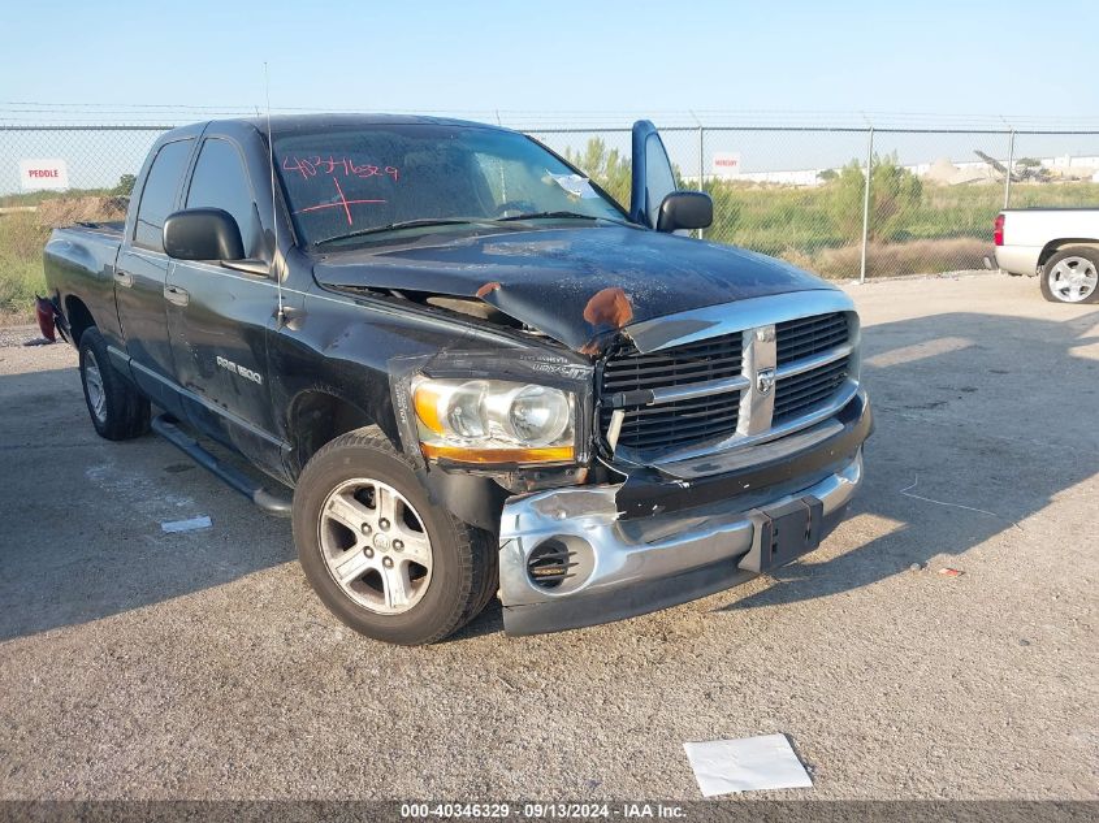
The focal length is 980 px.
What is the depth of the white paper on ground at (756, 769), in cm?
281.4
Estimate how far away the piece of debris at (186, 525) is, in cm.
487.1
